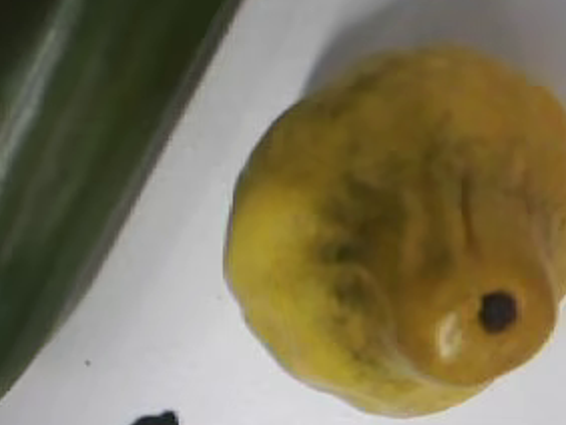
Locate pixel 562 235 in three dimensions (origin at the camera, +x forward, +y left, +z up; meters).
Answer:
(0.170, -0.049, -0.004)

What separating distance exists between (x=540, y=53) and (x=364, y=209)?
0.235 ft

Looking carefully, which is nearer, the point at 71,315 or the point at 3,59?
the point at 3,59

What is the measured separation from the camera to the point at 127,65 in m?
0.206

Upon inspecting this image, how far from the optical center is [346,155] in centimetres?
17.8

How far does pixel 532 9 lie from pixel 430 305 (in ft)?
0.314

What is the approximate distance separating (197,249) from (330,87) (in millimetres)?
66

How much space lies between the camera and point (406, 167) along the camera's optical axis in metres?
0.167

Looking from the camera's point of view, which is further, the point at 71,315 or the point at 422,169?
the point at 71,315

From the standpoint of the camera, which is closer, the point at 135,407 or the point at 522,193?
the point at 522,193

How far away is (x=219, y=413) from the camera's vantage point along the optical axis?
25.6cm

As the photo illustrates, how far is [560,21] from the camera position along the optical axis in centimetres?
21.3

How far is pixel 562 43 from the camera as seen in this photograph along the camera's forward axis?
213mm

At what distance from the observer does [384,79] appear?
18.8 cm

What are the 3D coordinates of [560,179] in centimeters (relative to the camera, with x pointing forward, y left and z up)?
(17.2, -5.0, 0.6)

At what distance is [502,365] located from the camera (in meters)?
0.144

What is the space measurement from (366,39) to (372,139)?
0.183ft

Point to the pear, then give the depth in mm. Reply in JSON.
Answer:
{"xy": [408, 231], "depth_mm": 157}

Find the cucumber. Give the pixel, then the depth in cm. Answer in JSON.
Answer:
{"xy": [57, 111], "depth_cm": 20.7}
